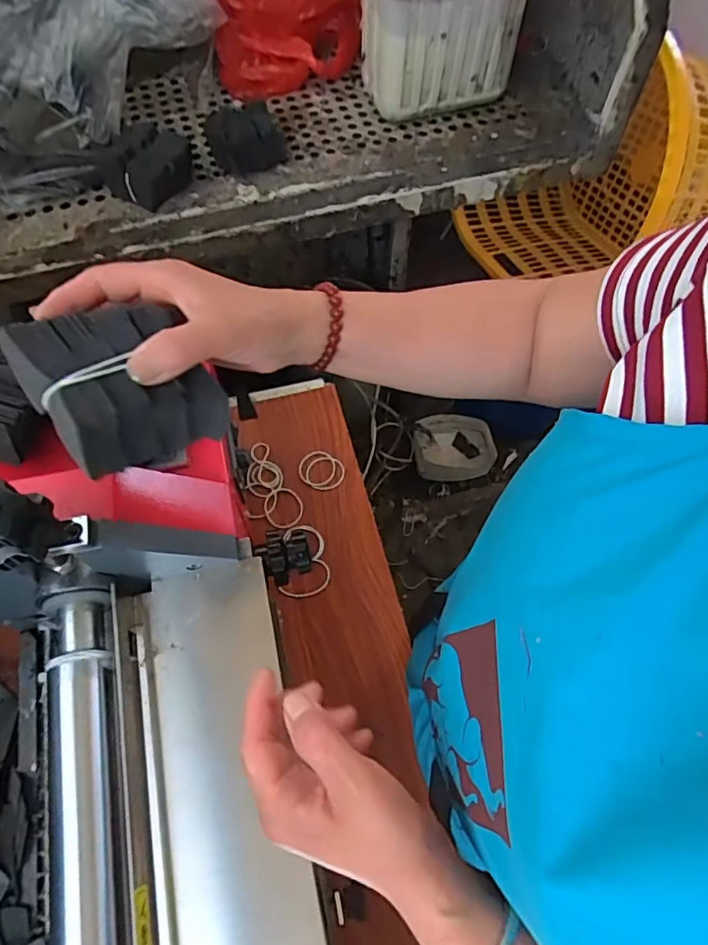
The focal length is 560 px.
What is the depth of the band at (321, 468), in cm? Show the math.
Edges: (297, 471), (346, 471)
Real span ≈ 6.0 cm
Span in the image = 346 − 297 = 49 px
Distance from the camera = focal length × real span ÷ span in the image = 560 × 6.0 ÷ 49 = 68.6 cm
